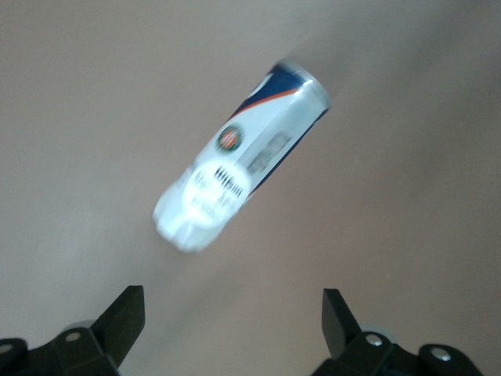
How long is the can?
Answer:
Around 0.216 m long.
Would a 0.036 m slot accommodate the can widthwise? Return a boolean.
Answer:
False
